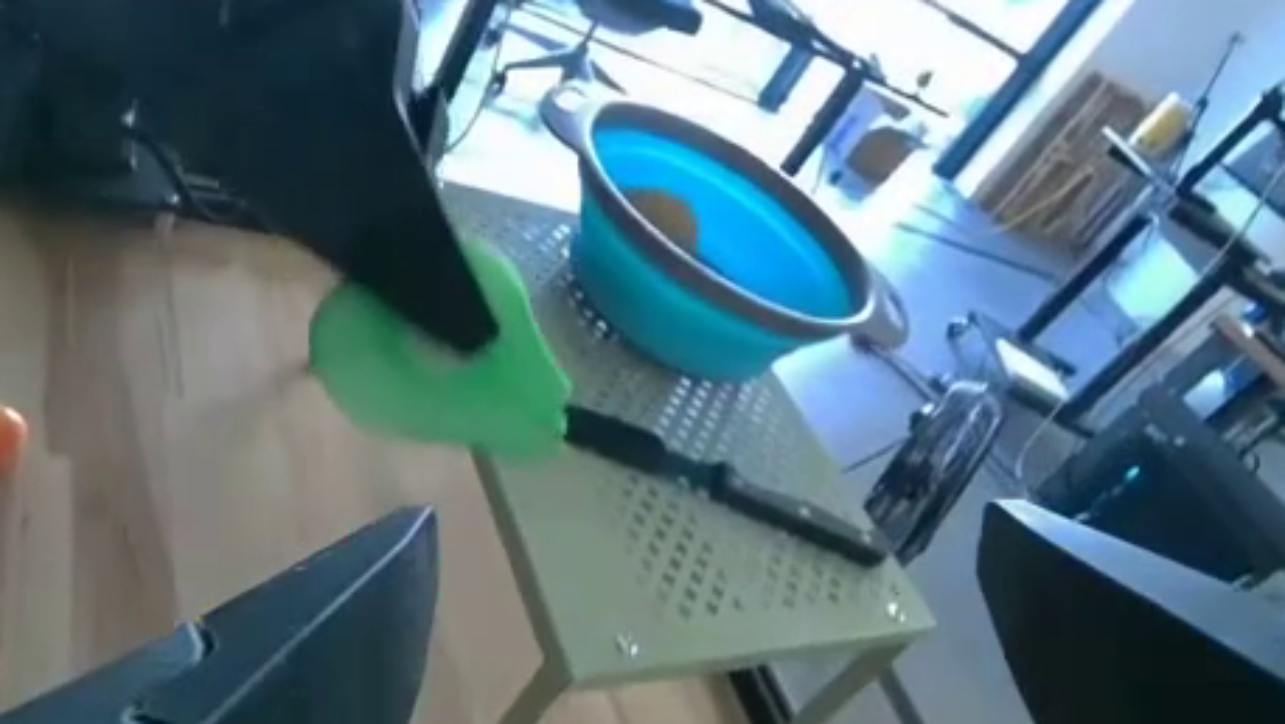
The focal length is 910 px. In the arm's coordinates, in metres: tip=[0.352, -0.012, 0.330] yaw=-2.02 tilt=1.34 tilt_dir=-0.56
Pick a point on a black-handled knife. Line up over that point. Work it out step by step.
Black-handled knife: pixel (601, 433)
Where the gripper would land: below the picture
Gap right in the picture ≈ 0.057 m
Gap up in the picture ≈ 0.259 m
Picture right, in the arm's axes = (cos(yaw), sin(yaw)) = (cos(-2.02), sin(-2.02)) = (-0.434, -0.901)
Picture up, in the arm's axes = (-sin(yaw), cos(yaw)) = (0.901, -0.434)
Move = gap right × picture right + gap up × picture up = 0.057 × (-0.434, -0.901) + 0.259 × (0.901, -0.434) = (0.209, -0.164) m
Goal = tip + move = (0.352, -0.012) + (0.209, -0.164) = (0.561, -0.176) m
Distance to move = √(0.209² + (-0.164)²) = 0.266 m
Lined up already (within 0.02 m)? 0.266 ≥ 0.02, so no
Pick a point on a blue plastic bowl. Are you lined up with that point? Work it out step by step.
Blue plastic bowl: pixel (719, 310)
Where the gripper would land: below the picture
Gap right in the picture ≈ 0.091 m
Gap up in the picture ≈ 0.307 m
Picture right, in the arm's axes = (cos(yaw), sin(yaw)) = (cos(-2.02), sin(-2.02)) = (-0.434, -0.901)
Picture up, in the arm's axes = (-sin(yaw), cos(yaw)) = (0.901, -0.434)
Move = gap right × picture right + gap up × picture up = 0.091 × (-0.434, -0.901) + 0.307 × (0.901, -0.434) = (0.237, -0.215) m
Goal = tip + move = (0.352, -0.012) + (0.237, -0.215) = (0.589, -0.227) m
Distance to move = √(0.237² + (-0.215)²) = 0.320 m
Lined up (within 0.02 m)? 0.320 ≥ 0.02, so no
